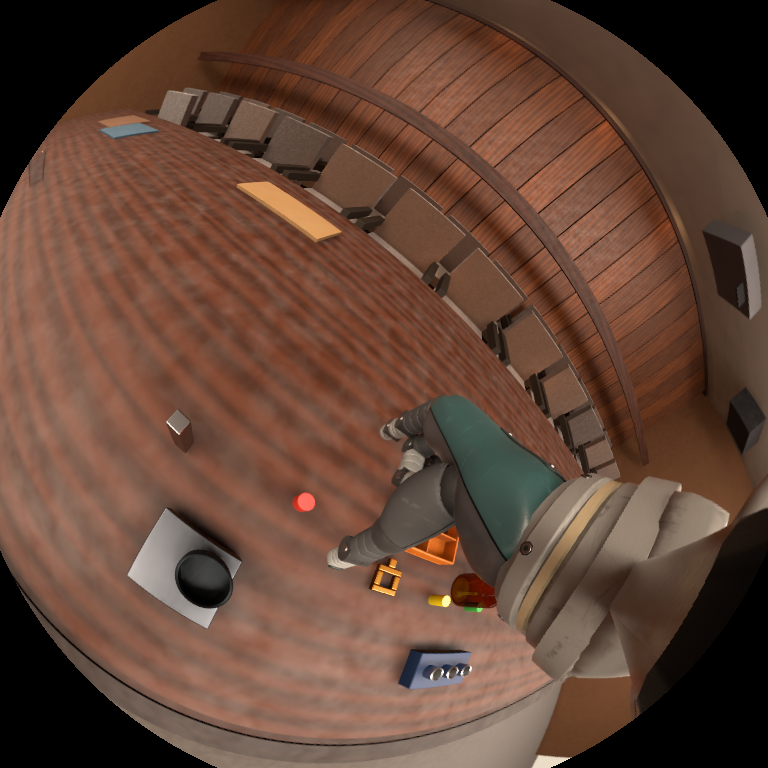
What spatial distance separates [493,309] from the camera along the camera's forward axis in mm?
1640

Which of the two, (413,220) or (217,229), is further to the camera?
(413,220)

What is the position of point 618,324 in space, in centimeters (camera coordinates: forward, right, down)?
(190.2, 262.8, -66.7)

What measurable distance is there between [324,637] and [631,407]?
127.62 inches

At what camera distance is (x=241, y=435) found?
0.915ft

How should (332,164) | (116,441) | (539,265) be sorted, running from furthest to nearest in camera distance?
(539,265)
(332,164)
(116,441)

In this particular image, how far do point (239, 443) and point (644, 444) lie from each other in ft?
13.416

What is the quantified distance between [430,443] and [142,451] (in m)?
0.308

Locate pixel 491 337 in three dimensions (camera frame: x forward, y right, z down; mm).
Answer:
(1539, 708, -306)

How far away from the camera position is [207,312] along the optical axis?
1.047 feet

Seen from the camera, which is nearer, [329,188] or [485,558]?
[485,558]

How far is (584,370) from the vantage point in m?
2.408

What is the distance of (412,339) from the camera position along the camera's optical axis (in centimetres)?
63.5

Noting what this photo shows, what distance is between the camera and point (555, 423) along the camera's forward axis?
2.301m

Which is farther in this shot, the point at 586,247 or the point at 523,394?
the point at 586,247

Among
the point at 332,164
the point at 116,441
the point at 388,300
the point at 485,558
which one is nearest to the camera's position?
the point at 485,558

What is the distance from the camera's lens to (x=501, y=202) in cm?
169.7

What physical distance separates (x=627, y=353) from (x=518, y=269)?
1800mm

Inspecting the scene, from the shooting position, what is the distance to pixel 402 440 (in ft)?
1.455

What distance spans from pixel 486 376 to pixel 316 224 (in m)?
0.740

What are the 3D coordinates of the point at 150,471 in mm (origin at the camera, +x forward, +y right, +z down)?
(183, -260, 97)

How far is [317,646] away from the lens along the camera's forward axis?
18.0cm

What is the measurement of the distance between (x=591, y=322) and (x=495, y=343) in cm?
174.0
